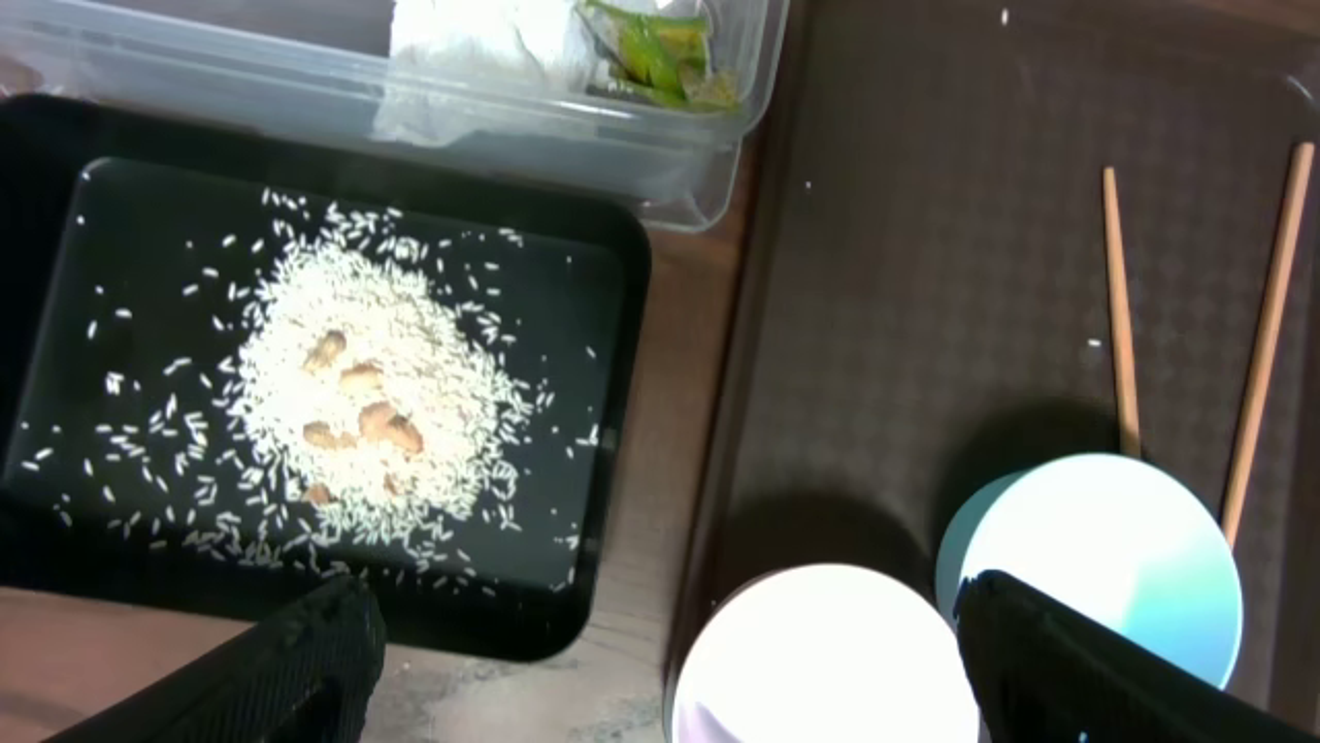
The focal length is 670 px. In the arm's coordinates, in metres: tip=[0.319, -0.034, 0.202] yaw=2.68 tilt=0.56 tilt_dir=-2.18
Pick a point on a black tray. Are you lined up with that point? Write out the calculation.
Black tray: at (130, 186)
Going straight down, the gripper lands at: (619, 493)
Error right in the picture ~ -0.224 m
Error up in the picture ~ 0.136 m
Picture right, in the arm's axes = (cos(yaw), sin(yaw)) = (cos(2.68), sin(2.68)) = (-0.895, 0.445)
Picture up, in the arm's axes = (-sin(yaw), cos(yaw)) = (-0.445, -0.895)
Move = error right * picture right + error up * picture up = -0.224 * (-0.895, 0.445) + 0.136 * (-0.445, -0.895) = (0.140, -0.221) m
New position = tip + move = (0.319, -0.034) + (0.140, -0.221) = (0.459, -0.255) m
Length of the move = sqrt(0.140**2 + (-0.221)**2) = 0.262 m
Lined up (within 0.02 m)? 0.262 >= 0.02, so no
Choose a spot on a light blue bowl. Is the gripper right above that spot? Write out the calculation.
Light blue bowl: at (1087, 525)
Going straight down, the gripper lands at: (619, 493)
Error right in the picture ~ 0.211 m
Error up in the picture ~ -0.013 m
Picture right, in the arm's axes = (cos(yaw), sin(yaw)) = (cos(2.68), sin(2.68)) = (-0.895, 0.445)
Picture up, in the arm's axes = (-sin(yaw), cos(yaw)) = (-0.445, -0.895)
Move = error right * picture right + error up * picture up = 0.211 * (-0.895, 0.445) + (-0.013) * (-0.445, -0.895) = (-0.183, 0.106) m
New position = tip + move = (0.319, -0.034) + (-0.183, 0.106) = (0.136, 0.072) m
Length of the move = sqrt((-0.183)**2 + 0.106**2) = 0.211 m
Lined up (within 0.02 m)? 0.211 >= 0.02, so no
